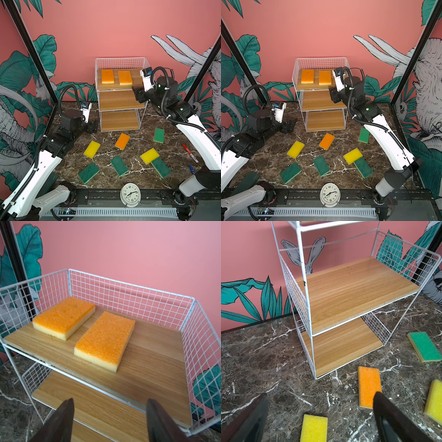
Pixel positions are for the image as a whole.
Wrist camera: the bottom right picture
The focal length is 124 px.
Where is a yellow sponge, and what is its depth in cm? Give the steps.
Position in the image: (314, 429)
Edge pixels: (302, 428), (327, 429)
Span in pixels = sqrt((327 - 302)^2 + (429 - 428)^2) = 25 px
Actual span ≈ 6.8 cm
Depth = focal length * actual span / span in pixels = 124 * 6.8 / 25 = 33.7 cm
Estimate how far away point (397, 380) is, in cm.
42.5
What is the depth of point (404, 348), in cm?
49.6
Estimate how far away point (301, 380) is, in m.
0.432
